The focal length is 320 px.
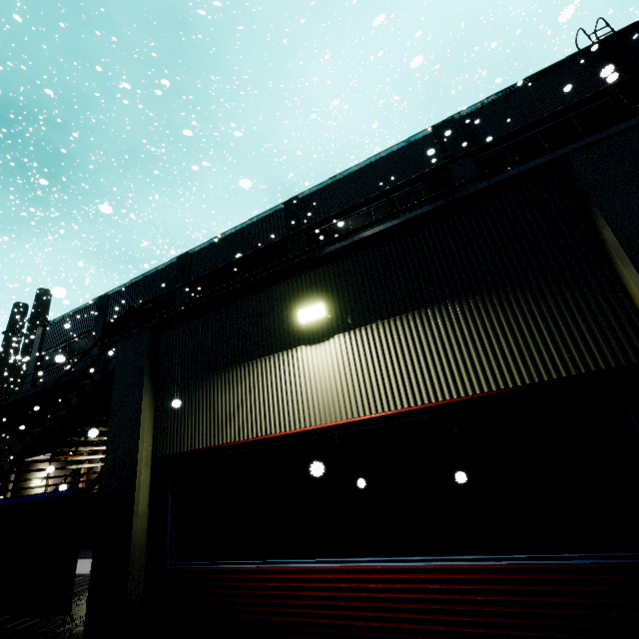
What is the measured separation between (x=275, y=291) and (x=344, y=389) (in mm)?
2116

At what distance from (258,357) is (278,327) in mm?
583

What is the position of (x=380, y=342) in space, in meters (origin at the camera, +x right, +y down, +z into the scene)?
(0.83, 0.32, 4.30)

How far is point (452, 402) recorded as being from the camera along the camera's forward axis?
12.1 ft

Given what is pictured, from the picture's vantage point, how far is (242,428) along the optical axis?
4.91 m

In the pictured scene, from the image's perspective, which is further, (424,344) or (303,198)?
(303,198)

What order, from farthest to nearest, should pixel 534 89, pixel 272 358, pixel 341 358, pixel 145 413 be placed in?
pixel 534 89 > pixel 145 413 > pixel 272 358 > pixel 341 358

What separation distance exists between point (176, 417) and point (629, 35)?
1966 cm

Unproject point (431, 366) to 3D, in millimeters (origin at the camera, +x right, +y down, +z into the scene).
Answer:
(1377, 582, 3918)

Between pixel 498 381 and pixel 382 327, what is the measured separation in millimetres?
1501

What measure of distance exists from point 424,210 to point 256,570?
5237 millimetres

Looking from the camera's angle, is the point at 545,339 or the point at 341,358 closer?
the point at 545,339

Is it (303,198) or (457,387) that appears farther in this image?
(303,198)

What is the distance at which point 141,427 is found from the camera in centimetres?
561

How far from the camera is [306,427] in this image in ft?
14.5

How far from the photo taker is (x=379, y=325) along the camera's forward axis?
4.38 m

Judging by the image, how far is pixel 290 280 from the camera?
535 cm

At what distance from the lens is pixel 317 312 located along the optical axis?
4711mm

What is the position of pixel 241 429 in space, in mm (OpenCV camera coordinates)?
(-1204, 1694, 4906)

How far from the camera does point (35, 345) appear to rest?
2544cm

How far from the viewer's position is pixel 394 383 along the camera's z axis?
4.06 meters

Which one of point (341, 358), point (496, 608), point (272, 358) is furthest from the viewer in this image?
point (272, 358)

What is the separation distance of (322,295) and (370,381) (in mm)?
1549
